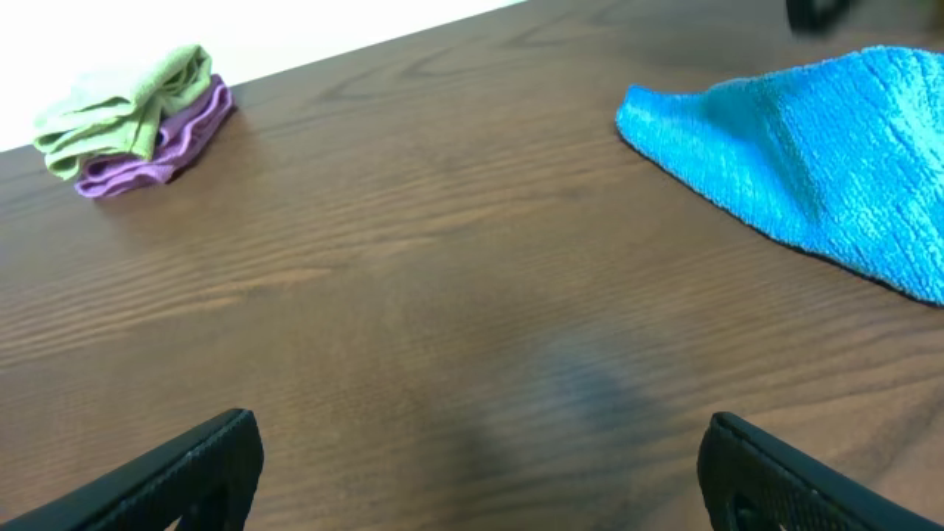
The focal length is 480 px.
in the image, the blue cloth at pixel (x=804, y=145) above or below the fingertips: above
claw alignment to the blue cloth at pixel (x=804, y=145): 18.0 cm right and 1.8 cm up
